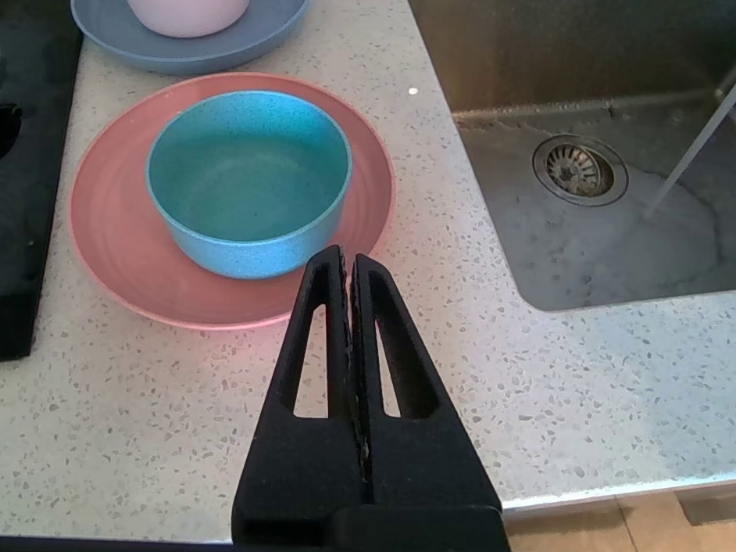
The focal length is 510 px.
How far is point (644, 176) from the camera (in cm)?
60.9
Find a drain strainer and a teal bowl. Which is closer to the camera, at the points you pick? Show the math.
Drain strainer: at (581, 173), depth ≈ 61.3 cm
Teal bowl: at (248, 166), depth ≈ 31.5 cm
Depths: 31.5 < 61.3
Answer: teal bowl
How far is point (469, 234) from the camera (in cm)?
31.8
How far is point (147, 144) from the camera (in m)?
0.335
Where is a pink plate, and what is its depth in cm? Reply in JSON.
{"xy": [140, 267], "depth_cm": 27.8}
